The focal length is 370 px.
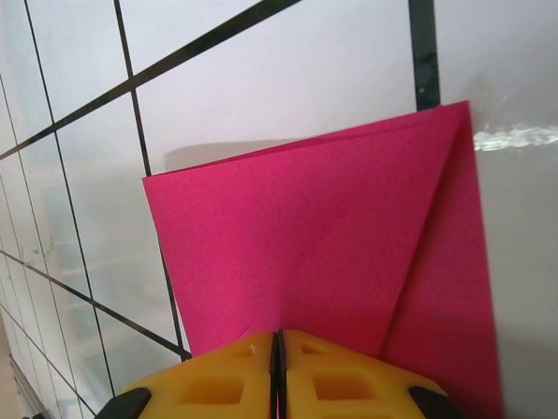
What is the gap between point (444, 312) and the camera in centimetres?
6.4

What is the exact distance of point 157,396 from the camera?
0.061 metres

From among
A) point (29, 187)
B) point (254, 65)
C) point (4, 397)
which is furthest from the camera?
point (4, 397)

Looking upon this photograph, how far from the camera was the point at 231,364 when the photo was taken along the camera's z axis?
72mm

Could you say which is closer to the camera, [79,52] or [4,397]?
[79,52]

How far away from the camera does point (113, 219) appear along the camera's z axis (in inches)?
6.38

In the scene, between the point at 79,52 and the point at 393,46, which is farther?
the point at 79,52

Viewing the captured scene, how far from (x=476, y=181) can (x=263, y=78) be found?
49mm

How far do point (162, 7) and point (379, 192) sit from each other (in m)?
0.083

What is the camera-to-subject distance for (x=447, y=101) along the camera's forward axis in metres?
0.057

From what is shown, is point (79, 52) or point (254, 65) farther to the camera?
point (79, 52)

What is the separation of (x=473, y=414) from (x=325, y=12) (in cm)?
7.7

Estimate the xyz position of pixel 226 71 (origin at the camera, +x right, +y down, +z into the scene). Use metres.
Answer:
(-0.013, -0.034, 0.091)

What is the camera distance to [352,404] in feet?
0.193

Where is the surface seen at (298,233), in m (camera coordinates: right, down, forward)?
(0.004, 0.005, 0.083)

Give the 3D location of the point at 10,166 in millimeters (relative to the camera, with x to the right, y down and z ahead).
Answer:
(-221, -35, 297)

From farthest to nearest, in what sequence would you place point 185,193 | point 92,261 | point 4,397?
point 4,397, point 92,261, point 185,193

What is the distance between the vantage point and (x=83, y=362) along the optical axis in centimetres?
25.6

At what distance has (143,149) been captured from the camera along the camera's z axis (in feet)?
0.424

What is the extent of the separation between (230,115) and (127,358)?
153 millimetres

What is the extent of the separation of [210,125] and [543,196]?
7.6cm

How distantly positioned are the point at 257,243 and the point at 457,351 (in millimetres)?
49

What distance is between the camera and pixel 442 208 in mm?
61
